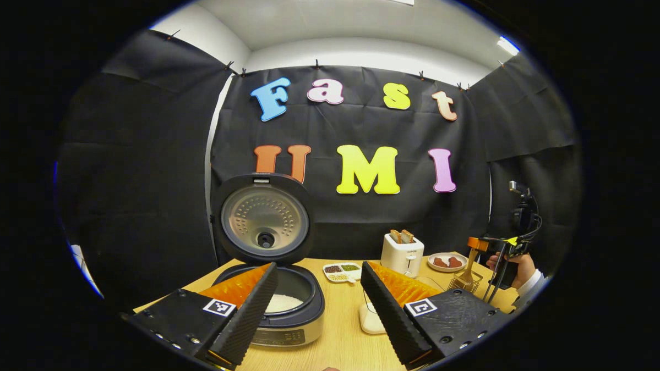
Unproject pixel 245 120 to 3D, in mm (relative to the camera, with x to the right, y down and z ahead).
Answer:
(-506, -452, 904)

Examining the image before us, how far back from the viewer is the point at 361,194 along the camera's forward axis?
2.909 feet

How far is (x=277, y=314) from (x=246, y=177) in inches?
11.30

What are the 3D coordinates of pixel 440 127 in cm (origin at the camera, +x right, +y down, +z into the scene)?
(67.5, -40.5, 87.1)

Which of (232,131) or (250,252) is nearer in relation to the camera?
(250,252)

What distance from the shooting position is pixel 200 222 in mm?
763

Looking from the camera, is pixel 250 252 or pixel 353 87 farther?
pixel 353 87

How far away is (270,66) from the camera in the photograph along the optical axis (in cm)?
96.2

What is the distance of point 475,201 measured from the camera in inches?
28.80

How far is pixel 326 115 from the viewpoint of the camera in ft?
2.98

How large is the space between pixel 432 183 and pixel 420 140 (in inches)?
11.23

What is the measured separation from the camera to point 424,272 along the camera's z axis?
1.761 ft

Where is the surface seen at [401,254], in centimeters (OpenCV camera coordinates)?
(23.7, 25.6, 50.3)

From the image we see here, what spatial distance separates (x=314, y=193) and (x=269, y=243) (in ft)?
1.72

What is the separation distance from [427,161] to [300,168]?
0.69 m

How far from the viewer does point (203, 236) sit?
2.530 ft

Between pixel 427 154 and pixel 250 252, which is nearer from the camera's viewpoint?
pixel 250 252

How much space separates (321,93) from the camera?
91.8cm

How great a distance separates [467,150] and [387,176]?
569 millimetres

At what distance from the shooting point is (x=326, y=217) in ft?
2.85

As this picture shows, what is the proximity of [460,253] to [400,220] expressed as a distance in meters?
0.44
